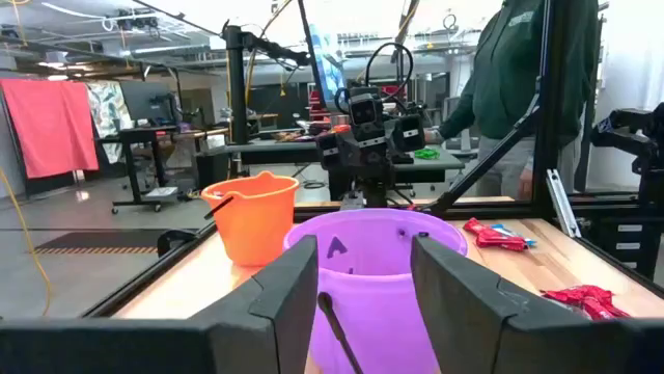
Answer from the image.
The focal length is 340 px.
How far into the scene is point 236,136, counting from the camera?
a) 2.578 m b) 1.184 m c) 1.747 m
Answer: b) 1.184 m
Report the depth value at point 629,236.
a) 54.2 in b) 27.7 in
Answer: b) 27.7 in
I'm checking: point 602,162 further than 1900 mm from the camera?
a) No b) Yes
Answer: b) Yes
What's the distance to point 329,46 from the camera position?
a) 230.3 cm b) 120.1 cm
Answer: b) 120.1 cm
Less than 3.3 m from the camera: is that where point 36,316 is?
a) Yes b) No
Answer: a) Yes
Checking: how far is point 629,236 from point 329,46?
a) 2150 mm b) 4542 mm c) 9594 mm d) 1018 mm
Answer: d) 1018 mm
